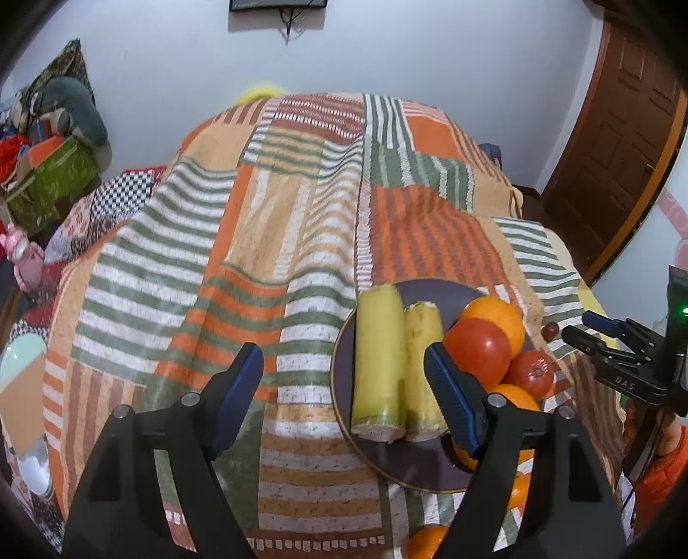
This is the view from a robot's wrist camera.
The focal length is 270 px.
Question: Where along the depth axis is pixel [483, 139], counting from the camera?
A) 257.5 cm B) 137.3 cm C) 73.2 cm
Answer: B

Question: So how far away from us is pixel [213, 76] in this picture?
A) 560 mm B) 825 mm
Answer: B

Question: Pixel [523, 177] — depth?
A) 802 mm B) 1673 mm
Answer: B

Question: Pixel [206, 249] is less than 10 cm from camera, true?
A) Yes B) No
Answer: B

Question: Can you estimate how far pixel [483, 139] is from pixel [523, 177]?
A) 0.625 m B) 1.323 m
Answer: A

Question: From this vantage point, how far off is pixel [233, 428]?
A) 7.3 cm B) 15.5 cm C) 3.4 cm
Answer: A

